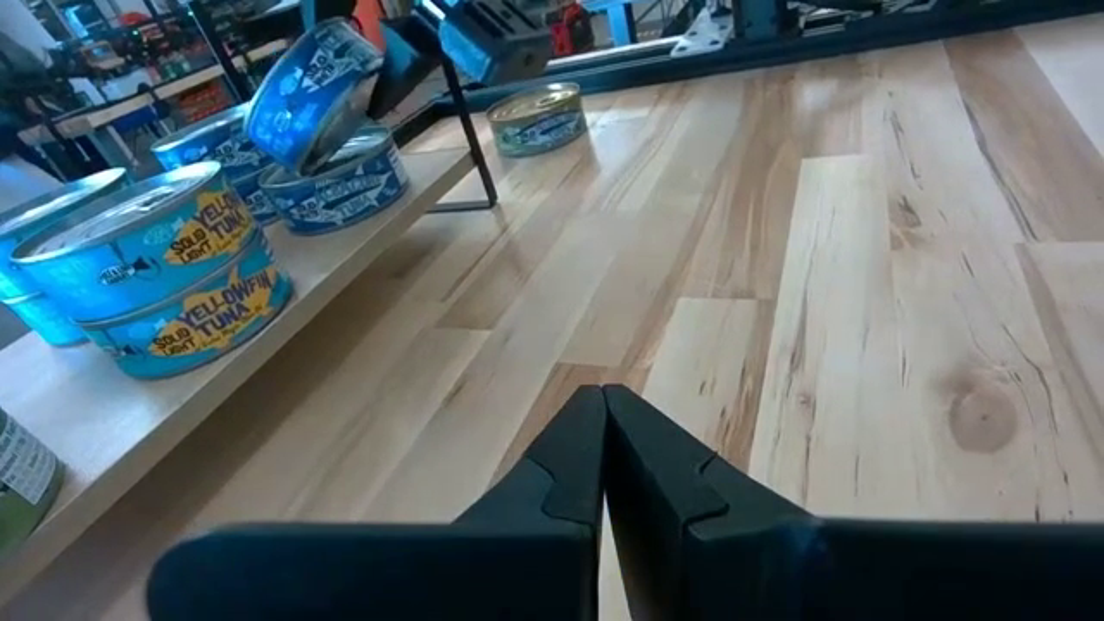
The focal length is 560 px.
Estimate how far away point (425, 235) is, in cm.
40.1
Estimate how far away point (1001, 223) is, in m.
0.243
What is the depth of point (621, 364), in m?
0.237
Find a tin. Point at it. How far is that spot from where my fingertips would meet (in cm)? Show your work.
Where the fingertips would meet: pixel (607, 413), depth ≈ 11.0 cm
Tin: pixel (175, 335), depth ≈ 23.4 cm
Ahead = object depth - fingertip depth = 23.4 - 11.0 = 12.4 cm
Right of the fingertips ≈ -17.1 cm
Down from the fingertips ≈ -1.1 cm
Distance = √(ahead² + right² + down²) = √(12.4² + (-17.1)² + (-1.1)²) = 21.2 cm
